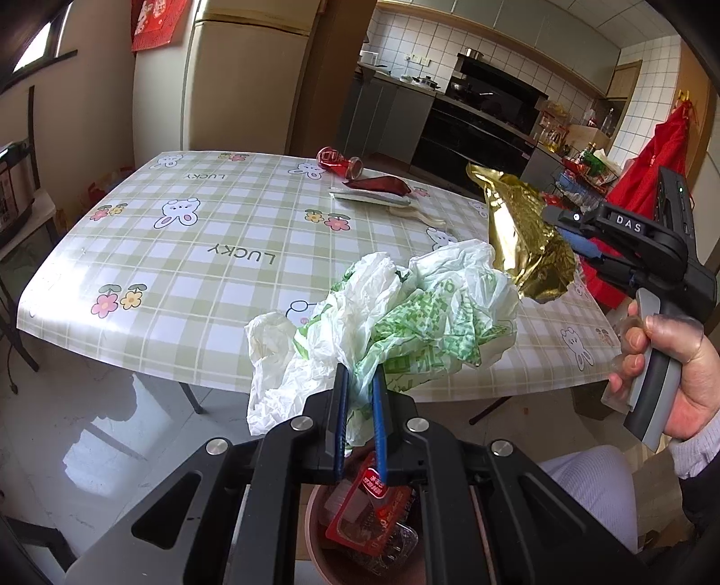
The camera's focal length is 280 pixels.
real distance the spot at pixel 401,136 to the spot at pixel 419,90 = 45.8 centimetres
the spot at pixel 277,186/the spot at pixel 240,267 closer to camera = The spot at pixel 240,267
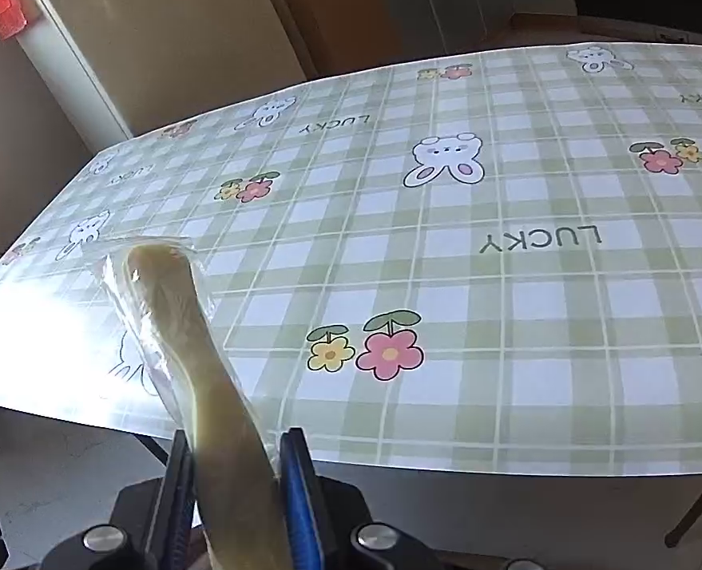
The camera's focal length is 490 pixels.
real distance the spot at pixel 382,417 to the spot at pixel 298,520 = 18.9 centimetres
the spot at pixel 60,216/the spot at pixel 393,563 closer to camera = The spot at pixel 393,563
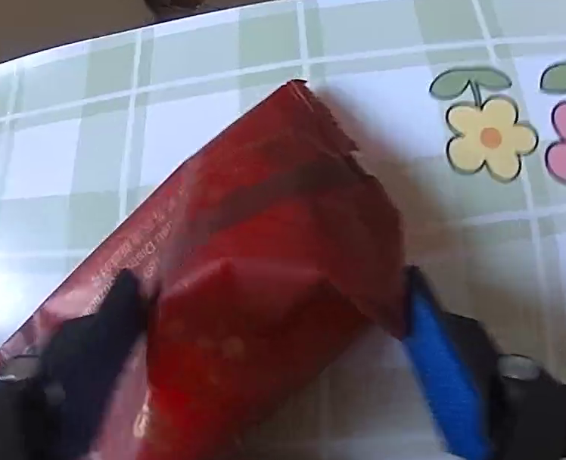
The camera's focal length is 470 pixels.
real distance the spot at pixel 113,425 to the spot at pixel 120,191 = 8.1 centimetres
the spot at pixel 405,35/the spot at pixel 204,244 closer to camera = The spot at pixel 204,244
